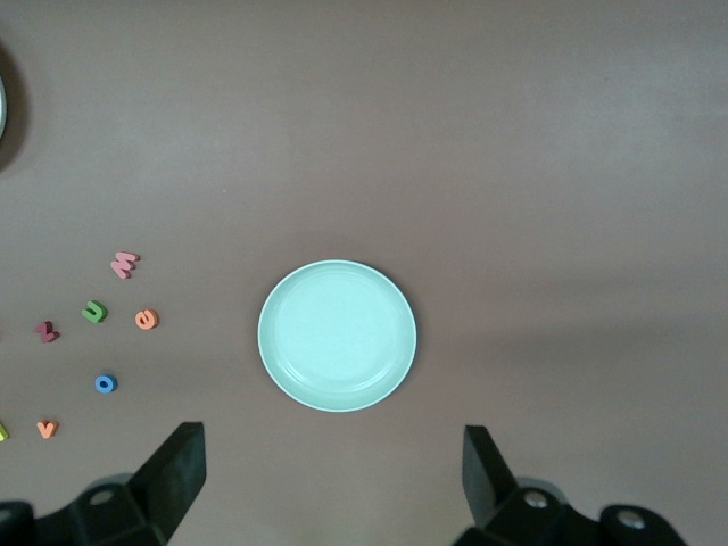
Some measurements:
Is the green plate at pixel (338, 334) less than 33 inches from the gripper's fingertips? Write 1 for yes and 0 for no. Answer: 1
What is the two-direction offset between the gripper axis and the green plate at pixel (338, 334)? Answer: left: 0.9 inches; down: 2.5 inches
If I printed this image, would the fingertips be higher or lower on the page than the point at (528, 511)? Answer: higher
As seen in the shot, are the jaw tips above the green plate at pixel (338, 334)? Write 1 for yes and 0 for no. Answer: 0
